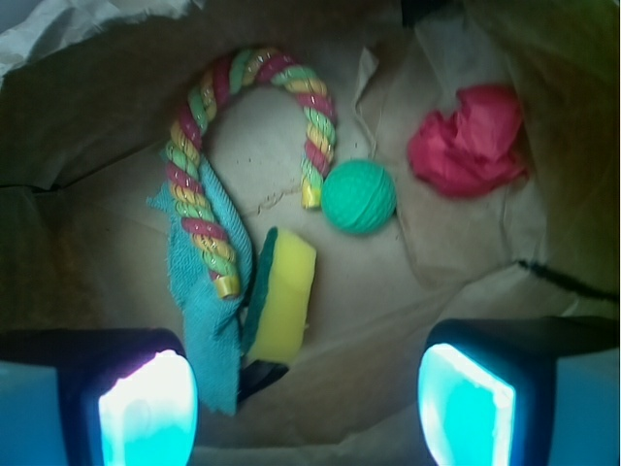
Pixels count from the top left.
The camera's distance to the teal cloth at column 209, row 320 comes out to 6.3 in.
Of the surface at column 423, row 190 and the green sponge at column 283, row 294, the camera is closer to the green sponge at column 283, row 294.
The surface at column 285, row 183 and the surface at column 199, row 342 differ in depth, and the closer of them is the surface at column 199, row 342.
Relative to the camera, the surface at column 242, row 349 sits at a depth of 6.2 in.
